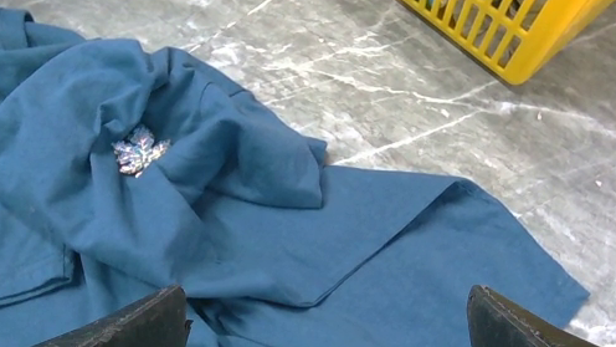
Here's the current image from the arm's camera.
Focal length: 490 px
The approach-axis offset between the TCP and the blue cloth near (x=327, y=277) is 12.5 centimeters.
